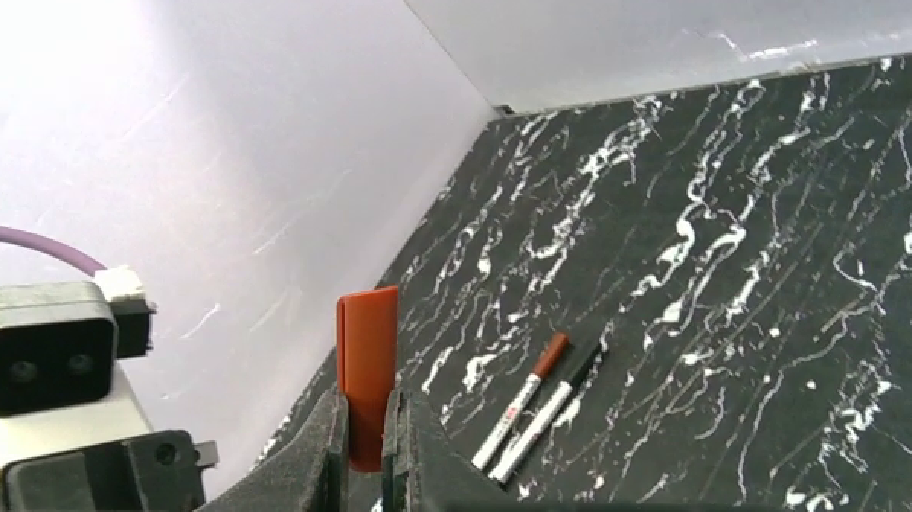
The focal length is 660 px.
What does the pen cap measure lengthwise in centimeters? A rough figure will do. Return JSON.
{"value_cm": 4}
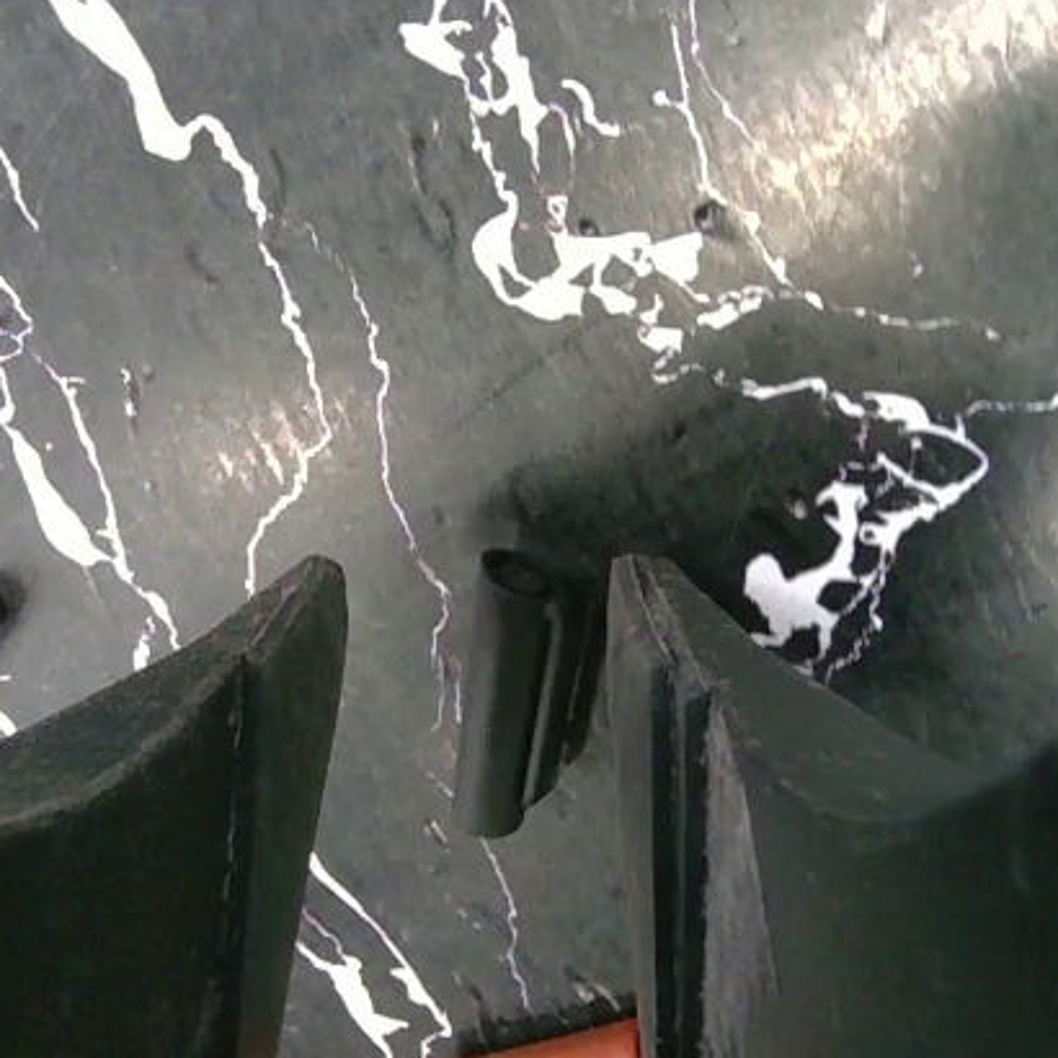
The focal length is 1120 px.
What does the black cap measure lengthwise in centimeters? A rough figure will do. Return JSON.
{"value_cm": 4}
